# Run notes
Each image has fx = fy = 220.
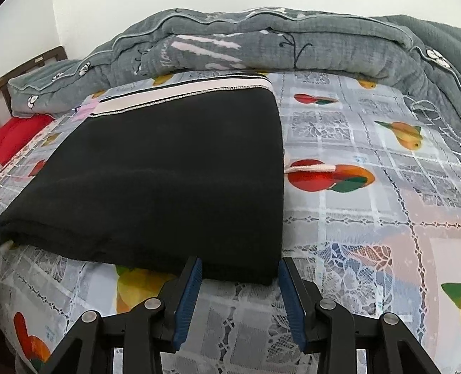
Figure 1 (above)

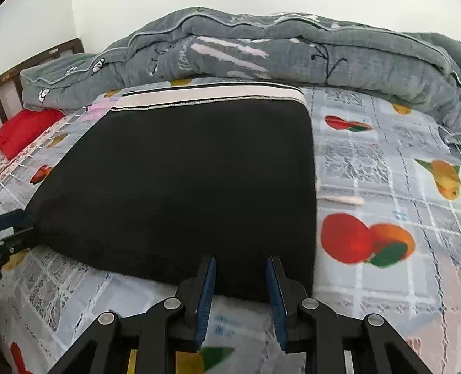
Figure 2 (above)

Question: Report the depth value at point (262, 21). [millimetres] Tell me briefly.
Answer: 387 millimetres.

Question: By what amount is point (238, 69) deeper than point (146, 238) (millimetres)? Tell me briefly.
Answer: Approximately 264 millimetres.

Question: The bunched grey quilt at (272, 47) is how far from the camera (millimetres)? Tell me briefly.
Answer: About 360 millimetres.

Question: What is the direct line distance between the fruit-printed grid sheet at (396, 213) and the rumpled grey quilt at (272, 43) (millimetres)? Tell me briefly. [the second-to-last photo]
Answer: Best guess: 412 millimetres.

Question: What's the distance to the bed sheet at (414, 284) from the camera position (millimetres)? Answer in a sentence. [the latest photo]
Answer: That's 100 millimetres.

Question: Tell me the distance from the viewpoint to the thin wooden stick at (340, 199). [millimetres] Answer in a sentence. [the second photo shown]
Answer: It's roughly 179 millimetres from the lens.

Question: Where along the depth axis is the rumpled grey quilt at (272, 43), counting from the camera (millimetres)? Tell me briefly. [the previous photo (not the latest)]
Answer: Around 386 millimetres.

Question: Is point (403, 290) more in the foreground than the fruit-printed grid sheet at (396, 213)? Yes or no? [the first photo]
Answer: yes

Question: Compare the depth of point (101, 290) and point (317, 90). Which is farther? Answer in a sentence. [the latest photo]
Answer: That's point (317, 90).

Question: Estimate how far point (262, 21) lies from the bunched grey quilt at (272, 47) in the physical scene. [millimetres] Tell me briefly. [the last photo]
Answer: roughly 106 millimetres

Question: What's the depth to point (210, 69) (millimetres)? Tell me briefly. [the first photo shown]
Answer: Approximately 472 millimetres.

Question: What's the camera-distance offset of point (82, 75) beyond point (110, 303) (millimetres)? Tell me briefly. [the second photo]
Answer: 440 millimetres more distance.

